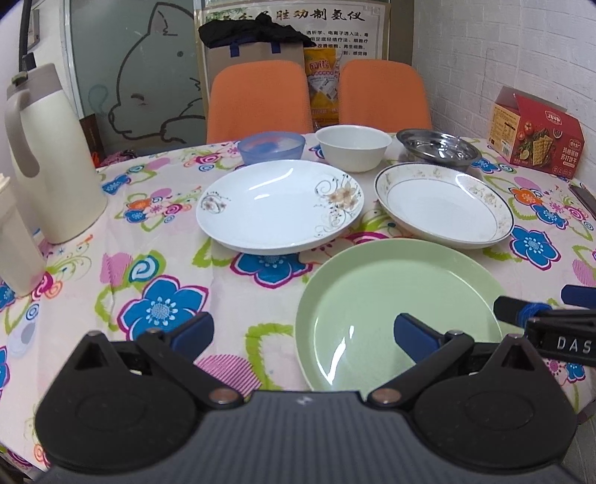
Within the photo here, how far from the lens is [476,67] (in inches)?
27.88

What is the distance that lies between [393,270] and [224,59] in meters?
1.174

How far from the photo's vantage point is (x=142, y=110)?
1218mm

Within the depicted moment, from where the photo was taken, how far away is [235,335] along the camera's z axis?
7.76 inches

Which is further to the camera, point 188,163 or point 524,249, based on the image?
point 188,163

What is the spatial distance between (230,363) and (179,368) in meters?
0.121

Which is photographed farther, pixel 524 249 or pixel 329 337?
pixel 524 249

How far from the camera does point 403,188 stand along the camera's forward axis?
34.0 centimetres

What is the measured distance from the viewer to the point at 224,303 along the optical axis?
0.221 metres

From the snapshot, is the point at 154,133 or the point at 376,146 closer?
the point at 376,146

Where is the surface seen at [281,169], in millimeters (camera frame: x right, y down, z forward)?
(-35, -103, 354)

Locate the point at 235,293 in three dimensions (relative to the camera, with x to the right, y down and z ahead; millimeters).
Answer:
(-62, 40, 229)

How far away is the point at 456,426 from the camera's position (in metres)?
0.044

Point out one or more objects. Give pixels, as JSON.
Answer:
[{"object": "jug", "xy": [48, 156]}]

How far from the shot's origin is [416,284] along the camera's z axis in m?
0.231

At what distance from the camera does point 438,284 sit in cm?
22.9

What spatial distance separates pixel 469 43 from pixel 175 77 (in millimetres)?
1386

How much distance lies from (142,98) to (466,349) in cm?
169.6
